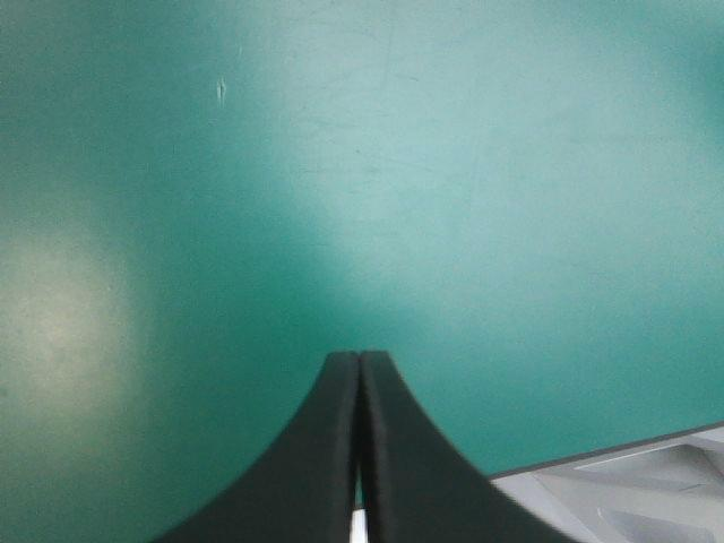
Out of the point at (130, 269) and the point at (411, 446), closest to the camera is the point at (411, 446).
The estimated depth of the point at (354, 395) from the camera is 96 mm.
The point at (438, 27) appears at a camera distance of 221 mm.
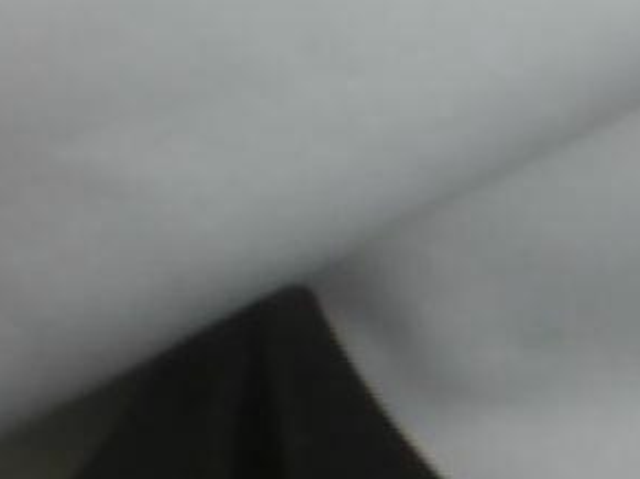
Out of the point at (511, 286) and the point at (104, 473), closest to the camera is the point at (104, 473).
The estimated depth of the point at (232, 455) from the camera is 87 mm.
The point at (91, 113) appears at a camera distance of 107 mm.
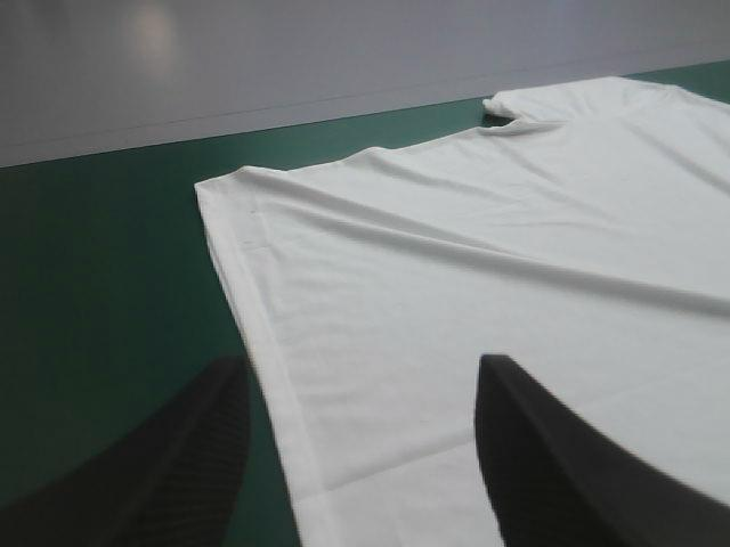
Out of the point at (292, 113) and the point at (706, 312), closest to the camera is the point at (706, 312).
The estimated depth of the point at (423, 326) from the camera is 455 mm.
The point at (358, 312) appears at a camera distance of 469 mm.
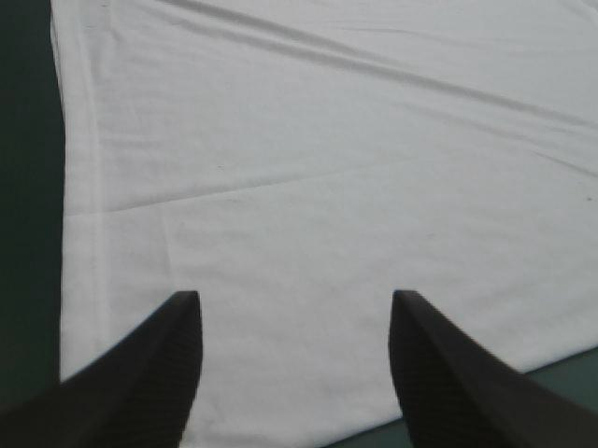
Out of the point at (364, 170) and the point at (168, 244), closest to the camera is the point at (168, 244).
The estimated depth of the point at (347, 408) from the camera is 213 mm.
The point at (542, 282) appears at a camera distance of 272 mm.
